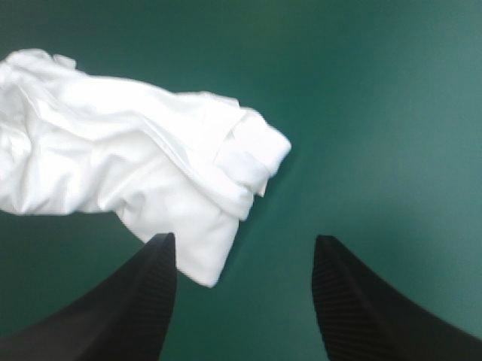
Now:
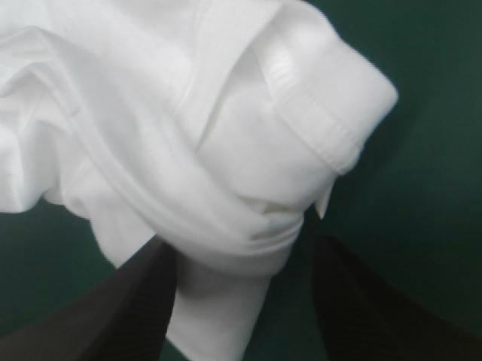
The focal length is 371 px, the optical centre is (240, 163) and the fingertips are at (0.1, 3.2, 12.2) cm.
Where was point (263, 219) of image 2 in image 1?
[243, 190]
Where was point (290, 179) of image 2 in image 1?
[253, 175]
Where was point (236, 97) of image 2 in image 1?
[225, 145]
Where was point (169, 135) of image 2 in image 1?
[200, 157]
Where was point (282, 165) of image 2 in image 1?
[250, 169]
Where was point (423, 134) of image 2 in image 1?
[300, 162]
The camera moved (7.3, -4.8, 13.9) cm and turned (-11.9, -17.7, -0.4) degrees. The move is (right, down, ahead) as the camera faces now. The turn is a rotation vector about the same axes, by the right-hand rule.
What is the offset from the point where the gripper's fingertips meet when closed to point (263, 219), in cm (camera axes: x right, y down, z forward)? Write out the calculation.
In image 1: (243, 190)
Lens distortion: small
With the camera's turn undone = (243, 190) rotated by (11.9, 17.7, 0.4) degrees = (363, 112)
Parallax in y = 112 - 219 = -107 px
Pixels from centre = 112 - 163 = -51 px
Depth = (focal length * move down - pixels from centre * move ahead) / parallax = (371 * (-4.8) - (-51) * 13.9) / (-107) = (-1780.8 - (-708.9)) / (-107) = -1071.9 / (-107) = 10.0 cm
Right of the camera = (x - centre x) * depth / focal length = (263 - 240) * 10.0 / 371 = 0.6 cm
Down from the camera = (y - centre y) * depth / focal length = (219 - 163) * 10.0 / 371 = 1.5 cm
Offset = (right, down, depth) - fingertips = (0.6, 1.5, 10.0) - (0.1, 3.2, 12.2) = (0.5, -1.7, -2.2) cm
Between the fingers? no
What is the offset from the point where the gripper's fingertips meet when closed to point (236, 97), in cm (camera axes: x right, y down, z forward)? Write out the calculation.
In image 1: (225, 145)
Lens distortion: small
With the camera's turn undone = (225, 145) rotated by (11.9, 17.7, 0.4) degrees = (344, 63)
Parallax in x = 344 - 236 = 108 px
Pixels from centre = 344 - 240 = 104 px
Depth = (focal length * move right - pixels from centre * move ahead) / parallax = (371 * 7.3 - 104 * 13.9) / 108 = (2708.3 - 1445.6) / 108 = 1262.7 / 108 = 11.7 cm
Right of the camera = (x - centre x) * depth / focal length = (236 - 240) * 11.7 / 371 = -0.1 cm
Down from the camera = (y - centre y) * depth / focal length = (97 - 163) * 11.7 / 371 = -2.1 cm
Offset = (right, down, depth) - fingertips = (-0.1, -2.1, 11.7) - (0.1, 3.2, 12.2) = (-0.2, -5.3, -0.5) cm
Between the fingers? no
